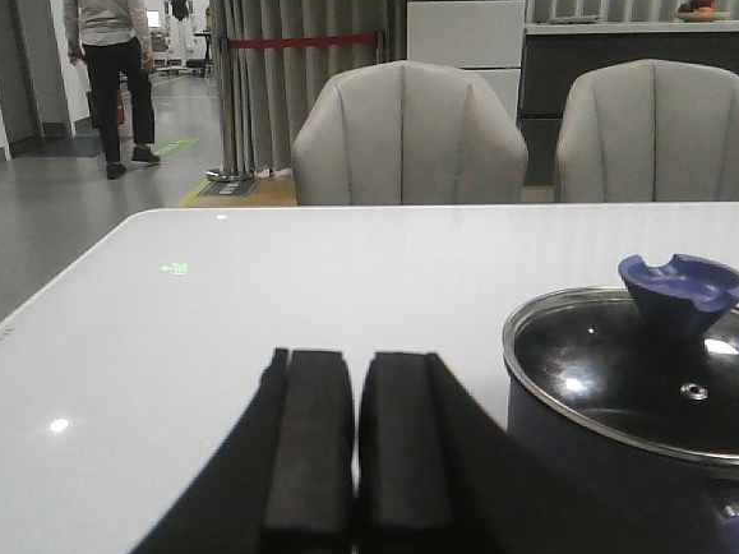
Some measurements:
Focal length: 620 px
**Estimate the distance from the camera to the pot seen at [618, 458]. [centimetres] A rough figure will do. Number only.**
28

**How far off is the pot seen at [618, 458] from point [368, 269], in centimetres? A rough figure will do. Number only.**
44

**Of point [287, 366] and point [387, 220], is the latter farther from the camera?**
Yes

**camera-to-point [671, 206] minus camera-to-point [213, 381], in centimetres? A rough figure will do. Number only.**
41

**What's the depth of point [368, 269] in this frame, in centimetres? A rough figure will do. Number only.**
69

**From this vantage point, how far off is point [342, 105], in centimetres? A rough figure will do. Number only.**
131

